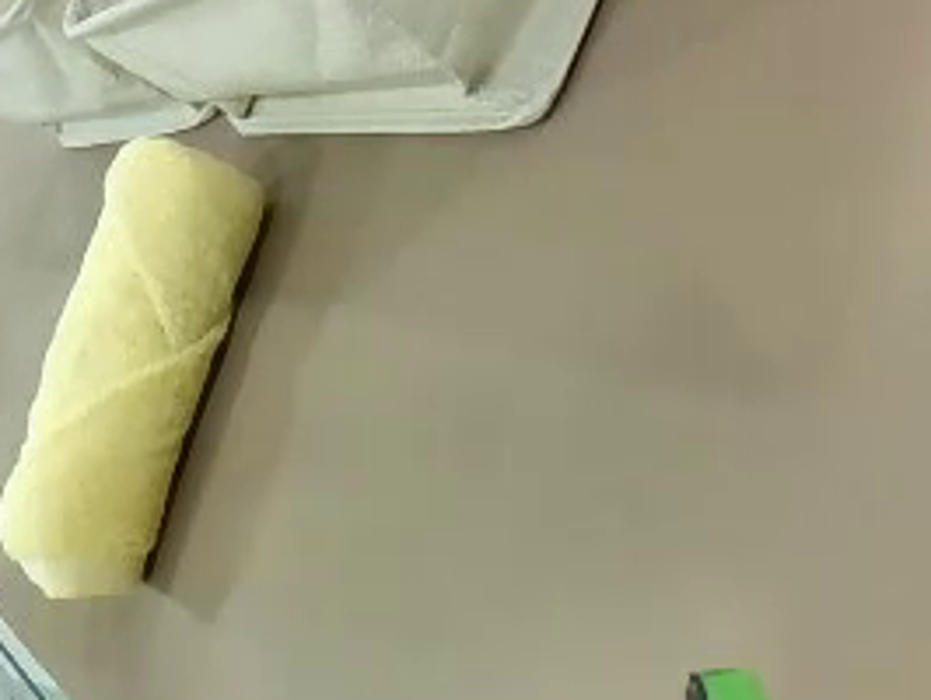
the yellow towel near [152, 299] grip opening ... 8 cm
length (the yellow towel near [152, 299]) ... 22 cm
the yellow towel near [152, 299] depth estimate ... 59 cm
